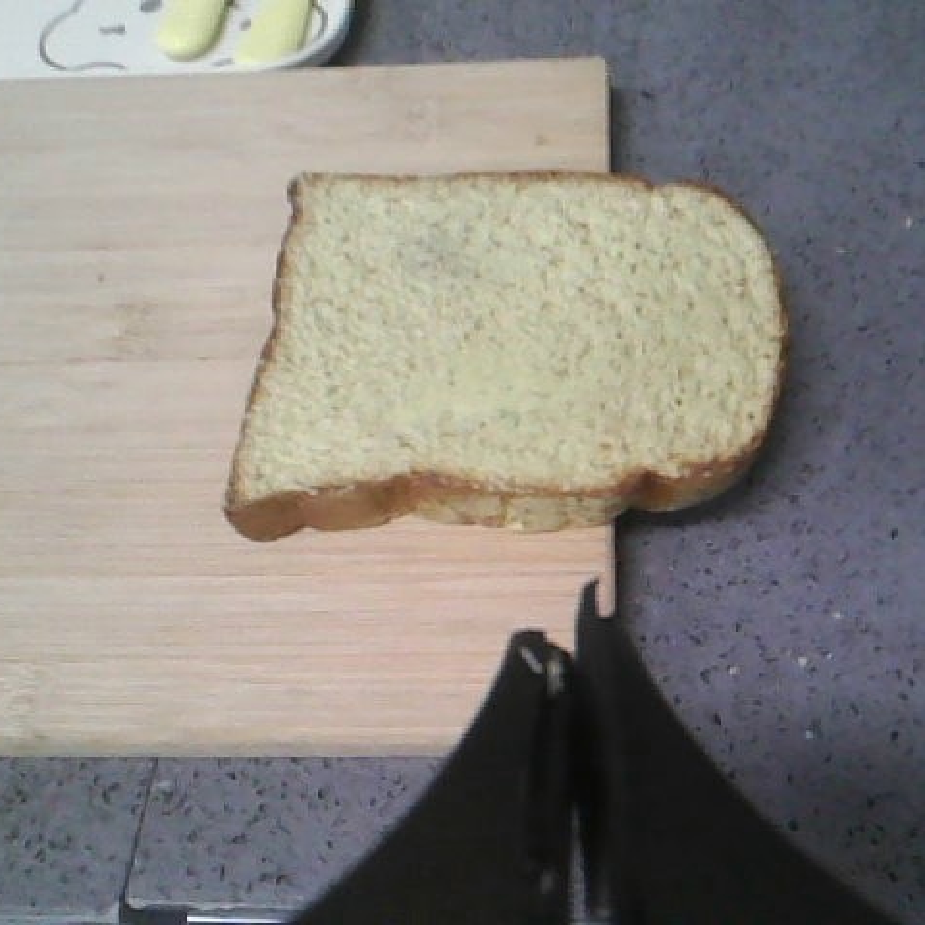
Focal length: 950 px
Relative to where the gripper currently aims, the bread lies 0.010 m to the left and 0.005 m up.
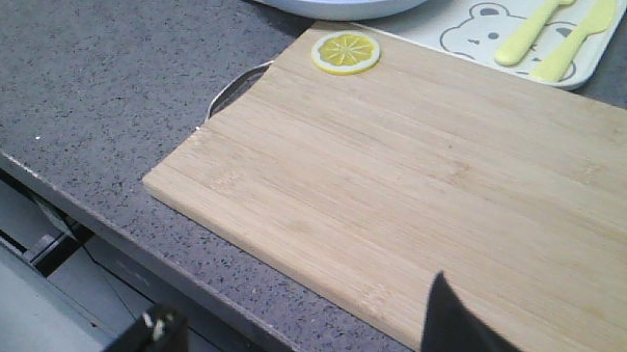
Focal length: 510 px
Relative to where the gripper currently aims, the yellow lemon lies 0.043 m to the right and 0.033 m up.
